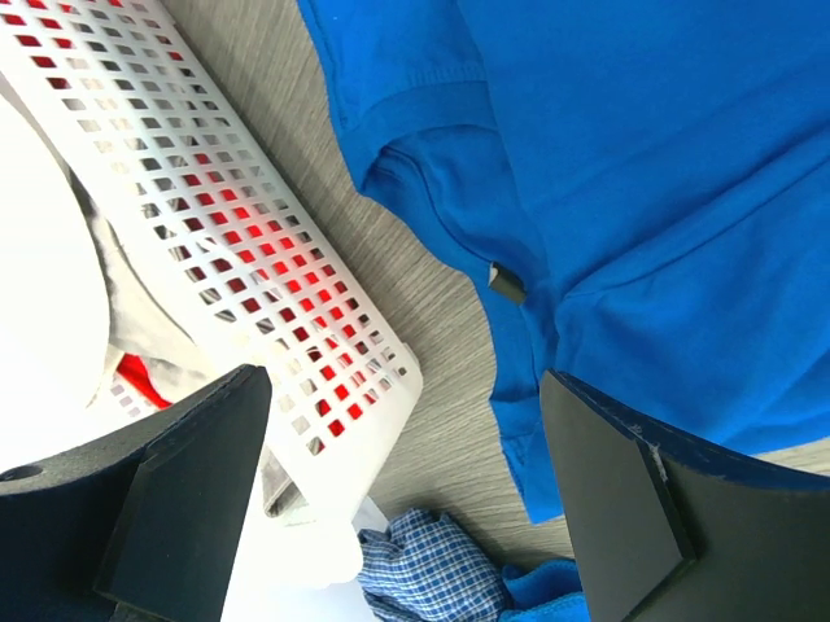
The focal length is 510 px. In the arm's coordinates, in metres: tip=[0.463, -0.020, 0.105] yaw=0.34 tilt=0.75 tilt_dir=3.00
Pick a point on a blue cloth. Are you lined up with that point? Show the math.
Blue cloth: pixel (424, 570)
Going straight down, the gripper lands at: (527, 281)
Gap right in the image ≈ -0.029 m
Gap up in the image ≈ -0.195 m
Image right, in the arm's axes = (cos(yaw), sin(yaw)) = (cos(0.34), sin(0.34)) = (0.943, 0.333)
Image up, in the arm's axes = (-sin(yaw), cos(yaw)) = (-0.333, 0.943)
Move = gap right × image right + gap up × image up = -0.029 × (0.943, 0.333) + (-0.195) × (-0.333, 0.943) = (0.038, -0.194) m
Target = tip + move = (0.463, -0.020) + (0.038, -0.194) = (0.501, -0.214) m
Length of the move = √(0.038² + (-0.194)²) = 0.198 m
Lined up (within 0.02 m)? 0.198 ≥ 0.02, so no
